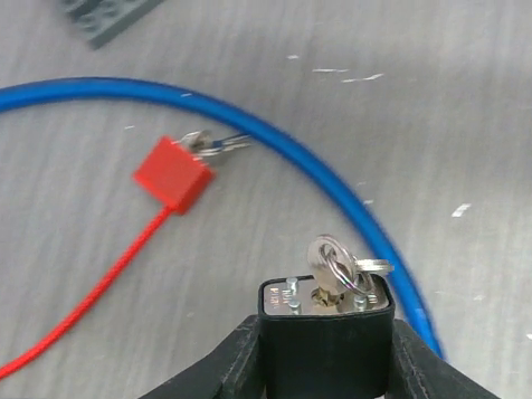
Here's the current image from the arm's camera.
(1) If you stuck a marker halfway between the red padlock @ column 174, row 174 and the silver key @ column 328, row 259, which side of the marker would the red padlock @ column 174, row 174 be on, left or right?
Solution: left
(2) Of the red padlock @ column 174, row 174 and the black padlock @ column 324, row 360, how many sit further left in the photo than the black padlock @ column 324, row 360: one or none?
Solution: one
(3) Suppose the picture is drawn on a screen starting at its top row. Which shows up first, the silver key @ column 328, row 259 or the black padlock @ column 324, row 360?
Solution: the silver key
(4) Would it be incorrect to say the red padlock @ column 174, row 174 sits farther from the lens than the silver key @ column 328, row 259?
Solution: no
